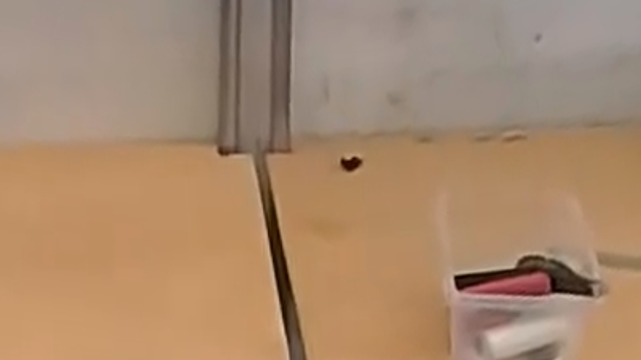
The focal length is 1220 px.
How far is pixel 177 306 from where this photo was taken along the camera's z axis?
1.372m

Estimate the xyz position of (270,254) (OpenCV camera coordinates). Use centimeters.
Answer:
(-5.9, 8.7, 143.8)

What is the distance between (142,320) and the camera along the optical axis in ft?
4.422

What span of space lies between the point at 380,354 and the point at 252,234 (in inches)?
8.97

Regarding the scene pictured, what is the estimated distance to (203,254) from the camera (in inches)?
55.76

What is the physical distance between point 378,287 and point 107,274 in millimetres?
311

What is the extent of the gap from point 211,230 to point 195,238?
0.87 inches

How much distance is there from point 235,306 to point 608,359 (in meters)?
0.413

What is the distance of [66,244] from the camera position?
1423mm

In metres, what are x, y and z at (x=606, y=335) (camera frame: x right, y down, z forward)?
(0.300, 0.163, 1.271)

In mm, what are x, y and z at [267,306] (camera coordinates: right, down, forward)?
(-60, 144, 1384)

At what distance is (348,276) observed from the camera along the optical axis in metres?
1.421

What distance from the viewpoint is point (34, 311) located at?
1368 millimetres

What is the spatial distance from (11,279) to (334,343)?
374 millimetres

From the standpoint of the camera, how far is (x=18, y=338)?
4.476 feet

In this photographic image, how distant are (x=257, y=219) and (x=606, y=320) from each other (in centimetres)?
43.8

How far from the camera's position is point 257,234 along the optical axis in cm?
142.9

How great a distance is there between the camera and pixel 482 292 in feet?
4.153
